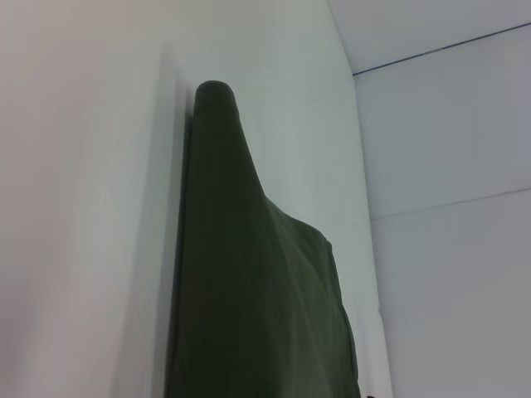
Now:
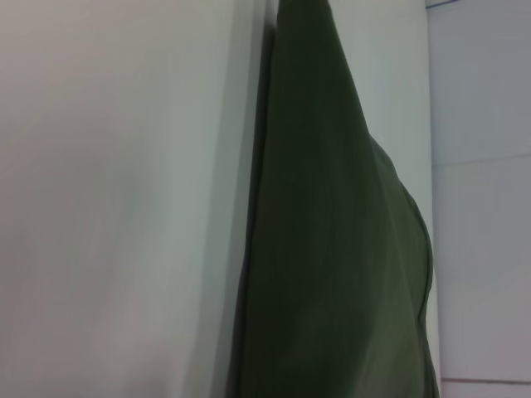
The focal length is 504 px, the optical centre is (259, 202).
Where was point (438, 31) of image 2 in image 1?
[366, 95]
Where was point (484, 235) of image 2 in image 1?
[424, 280]
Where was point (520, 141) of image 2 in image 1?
[447, 190]
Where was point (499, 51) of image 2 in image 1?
[421, 110]
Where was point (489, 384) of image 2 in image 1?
out of view
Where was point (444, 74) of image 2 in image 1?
[374, 133]
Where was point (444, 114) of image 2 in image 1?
[378, 169]
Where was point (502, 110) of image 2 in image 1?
[428, 163]
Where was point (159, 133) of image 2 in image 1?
[108, 246]
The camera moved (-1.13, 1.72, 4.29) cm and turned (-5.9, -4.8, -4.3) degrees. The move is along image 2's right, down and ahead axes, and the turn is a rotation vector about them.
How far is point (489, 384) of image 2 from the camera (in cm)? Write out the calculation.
Same point in image 1: out of view, so can't triangulate
Depth by eye ~ 74.8 cm
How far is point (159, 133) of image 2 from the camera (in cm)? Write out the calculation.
Same point in image 1: (108, 246)
Lens distortion: small
Corrected for the turn = (108, 246) rotated by (5.9, 4.8, 4.3) degrees = (152, 184)
Parallax in y = 184 - 133 = 51 px
Pixels from centre = 184 - 202 = -18 px
Depth = (focal length * move down - pixels from centre * move ahead) / parallax = (504 * 1.72 - (-18) * 4.29) / 51 = (866.88 - (-77.22)) / 51 = 944.1 / 51 = 18.5 cm
